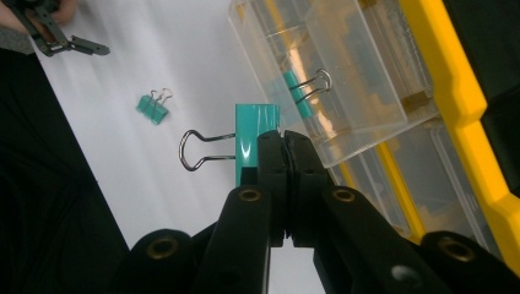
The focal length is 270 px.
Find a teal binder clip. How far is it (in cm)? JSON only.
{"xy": [152, 108], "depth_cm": 41.1}
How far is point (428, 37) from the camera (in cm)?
15.7
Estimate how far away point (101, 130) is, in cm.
40.9
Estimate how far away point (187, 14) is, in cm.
43.7
